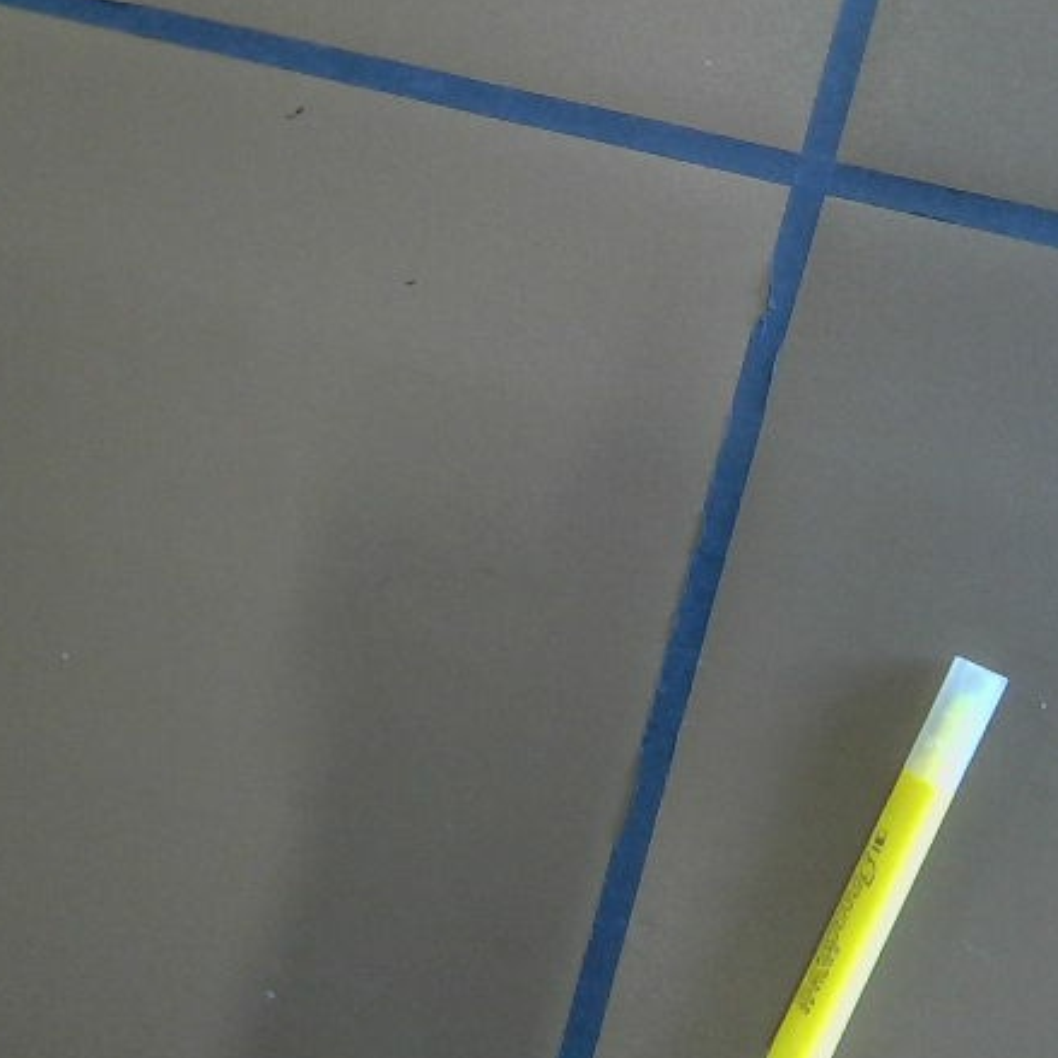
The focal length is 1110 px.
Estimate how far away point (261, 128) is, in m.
0.345
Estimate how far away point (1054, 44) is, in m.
0.325
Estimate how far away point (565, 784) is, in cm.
33.0
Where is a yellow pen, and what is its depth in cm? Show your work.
Pixel: (883, 909)
Edges: (853, 870), (907, 895)
Apparent size = sqrt((907 - 853)**2 + (895 - 870)**2) = 60 px
True size ~ 1.6 cm
Distance from the camera = focal length * true size / apparent size = 1110 * 1.6 / 60 = 29.6 cm
